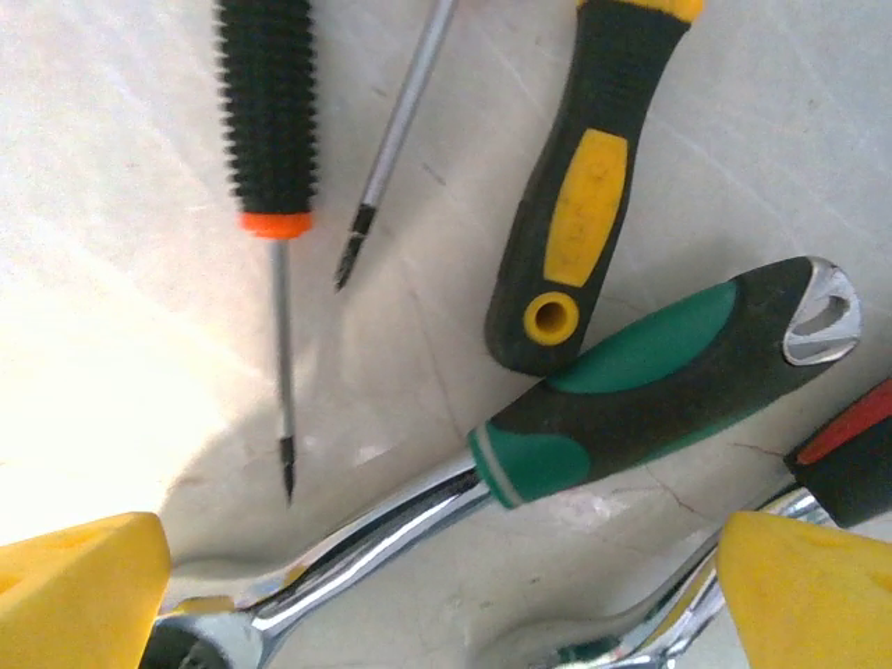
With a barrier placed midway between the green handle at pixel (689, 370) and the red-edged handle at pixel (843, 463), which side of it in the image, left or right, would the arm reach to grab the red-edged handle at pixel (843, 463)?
right
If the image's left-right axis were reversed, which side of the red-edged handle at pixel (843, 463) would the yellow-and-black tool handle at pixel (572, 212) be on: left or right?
right
